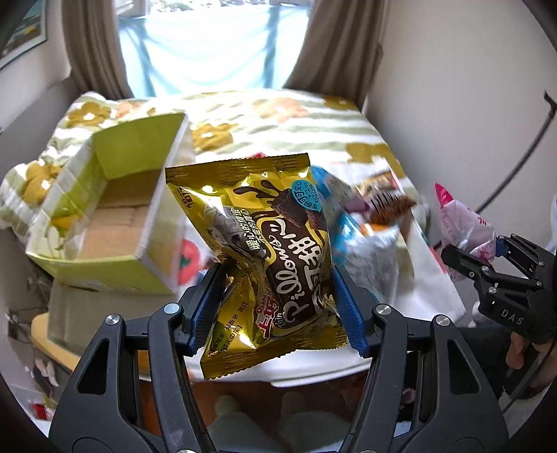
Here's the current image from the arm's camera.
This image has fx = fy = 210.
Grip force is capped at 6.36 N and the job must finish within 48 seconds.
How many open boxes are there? There is one open box.
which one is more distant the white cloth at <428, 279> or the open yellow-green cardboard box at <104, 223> the open yellow-green cardboard box
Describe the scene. A gripper holds a shiny snack packet up close to the camera in a bright bedroom. Behind it are an open box and a pile of wrapped items on a white surface, with a patterned bed and a curtained window further back. Another black gripper on the right holds a pink and silver item.
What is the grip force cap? The grip force cap is 6.36 N.
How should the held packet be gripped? Grip it gently by the sides so the thin wrapper doesn't tear and the contents aren't crushed.
